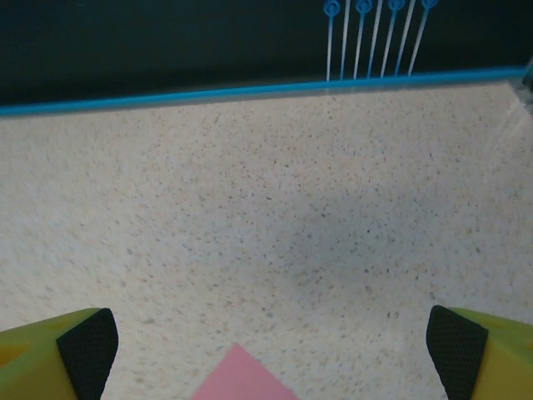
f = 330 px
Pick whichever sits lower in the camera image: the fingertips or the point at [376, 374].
In the camera image, the point at [376, 374] appears lower than the fingertips.
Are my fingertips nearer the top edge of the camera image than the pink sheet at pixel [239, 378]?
Yes.
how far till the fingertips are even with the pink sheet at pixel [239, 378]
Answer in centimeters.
I'd say 8.9 cm.
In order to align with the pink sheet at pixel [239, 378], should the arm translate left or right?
From what I can see, left.
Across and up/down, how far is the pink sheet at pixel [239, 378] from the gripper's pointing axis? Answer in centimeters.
The gripper should go 2.3 cm left and 15.0 cm down.
